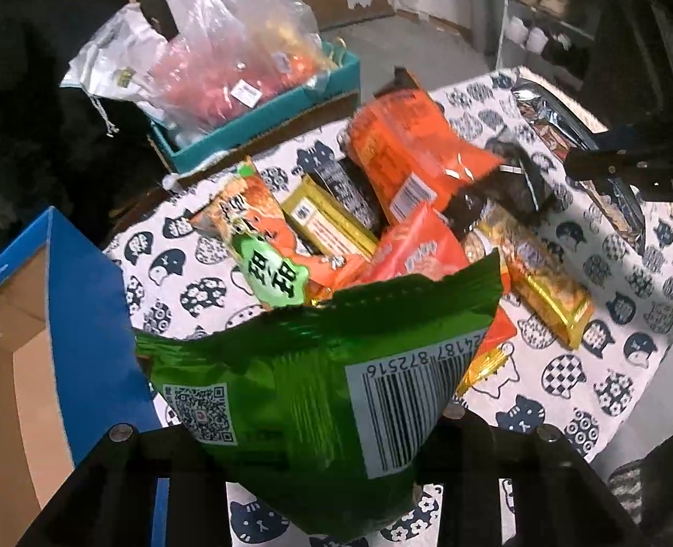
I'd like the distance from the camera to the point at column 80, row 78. 308 mm
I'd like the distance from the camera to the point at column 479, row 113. 352 mm
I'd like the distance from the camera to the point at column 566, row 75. 765 mm
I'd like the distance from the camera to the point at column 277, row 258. 218 mm
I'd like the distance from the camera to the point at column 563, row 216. 283 mm
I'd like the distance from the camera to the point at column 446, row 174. 189 mm
